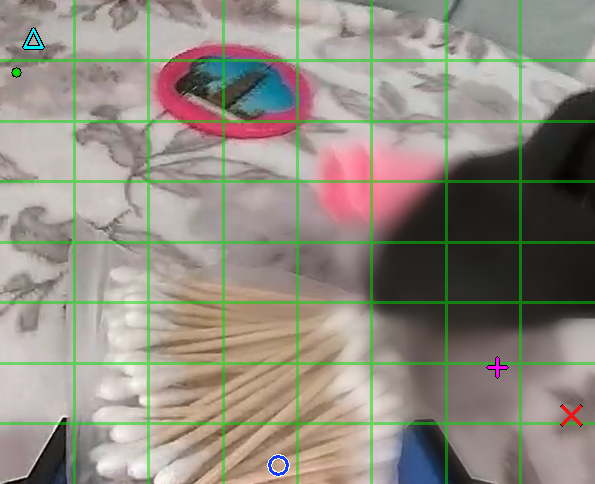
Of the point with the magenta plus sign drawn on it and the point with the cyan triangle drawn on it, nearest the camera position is the point with the magenta plus sign drawn on it.
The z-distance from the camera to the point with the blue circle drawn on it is 4.2 inches.
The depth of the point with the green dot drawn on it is 9.3 inches.
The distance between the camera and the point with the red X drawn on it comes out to 7.1 inches.
